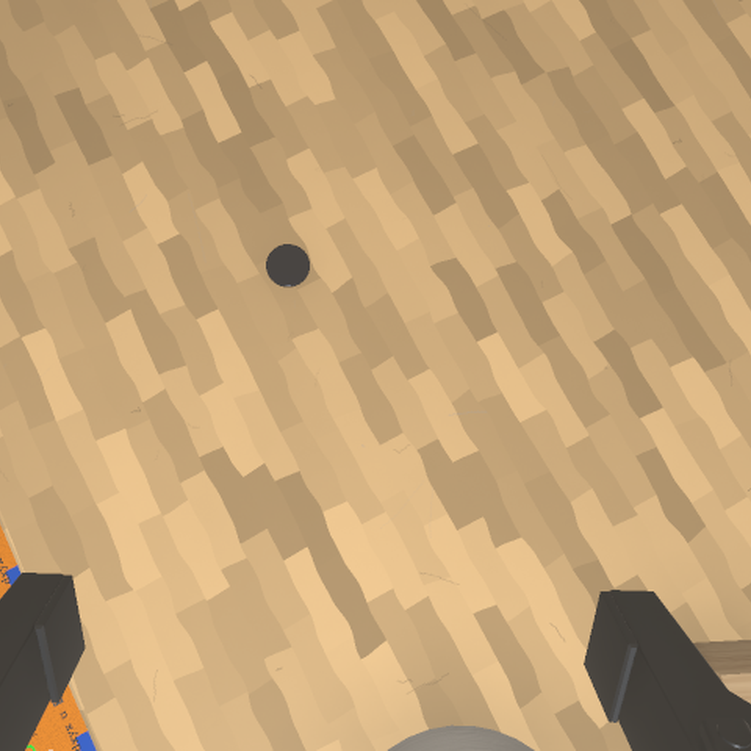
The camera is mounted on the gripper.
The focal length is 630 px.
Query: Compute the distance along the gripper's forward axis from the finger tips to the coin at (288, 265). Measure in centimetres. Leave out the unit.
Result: 15.8
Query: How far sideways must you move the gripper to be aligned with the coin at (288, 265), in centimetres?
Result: 2.1 to the left
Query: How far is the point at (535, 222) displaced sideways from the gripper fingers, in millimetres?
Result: 85 to the right
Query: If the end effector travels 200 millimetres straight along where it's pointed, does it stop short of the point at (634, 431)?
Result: nope
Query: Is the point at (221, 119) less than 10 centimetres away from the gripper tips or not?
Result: nope
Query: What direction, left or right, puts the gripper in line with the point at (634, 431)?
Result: right
